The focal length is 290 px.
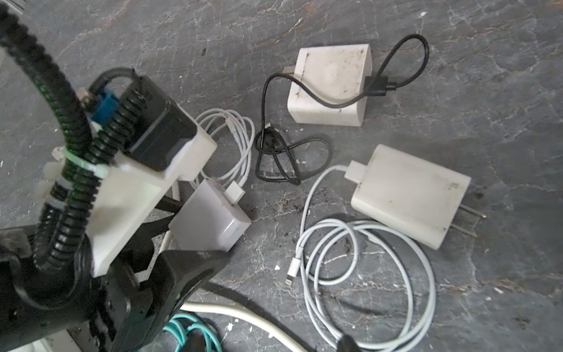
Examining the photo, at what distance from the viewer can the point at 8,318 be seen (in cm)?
13.2

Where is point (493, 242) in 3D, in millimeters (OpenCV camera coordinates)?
(132, 39, 188)

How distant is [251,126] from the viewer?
28.3 centimetres

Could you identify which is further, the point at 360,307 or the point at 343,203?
the point at 343,203

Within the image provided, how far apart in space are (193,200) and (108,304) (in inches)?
4.00

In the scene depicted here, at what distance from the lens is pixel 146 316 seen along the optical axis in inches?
6.39

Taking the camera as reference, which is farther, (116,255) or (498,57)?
(498,57)

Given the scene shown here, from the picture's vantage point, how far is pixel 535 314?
0.565 feet

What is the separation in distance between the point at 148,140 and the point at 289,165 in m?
0.140

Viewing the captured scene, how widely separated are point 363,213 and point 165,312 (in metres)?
0.148

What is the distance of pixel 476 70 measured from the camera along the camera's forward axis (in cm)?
22.0

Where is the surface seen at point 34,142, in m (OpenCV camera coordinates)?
(-0.370, -0.047, 0.426)

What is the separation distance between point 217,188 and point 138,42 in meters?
0.267

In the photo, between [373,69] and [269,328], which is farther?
[373,69]

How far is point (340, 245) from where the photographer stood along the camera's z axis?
222 mm

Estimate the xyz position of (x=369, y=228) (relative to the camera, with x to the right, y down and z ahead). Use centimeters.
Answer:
(6.2, 3.5, 21.1)

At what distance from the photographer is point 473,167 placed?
20.4 cm

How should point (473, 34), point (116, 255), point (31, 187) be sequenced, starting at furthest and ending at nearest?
point (31, 187) > point (473, 34) > point (116, 255)

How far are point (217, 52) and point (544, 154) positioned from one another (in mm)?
298

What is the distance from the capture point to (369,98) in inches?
9.65

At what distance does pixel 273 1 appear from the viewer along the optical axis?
31.5cm

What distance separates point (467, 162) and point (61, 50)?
1.905 ft

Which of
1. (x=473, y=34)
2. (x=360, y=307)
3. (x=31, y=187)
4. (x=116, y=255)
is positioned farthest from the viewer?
(x=31, y=187)
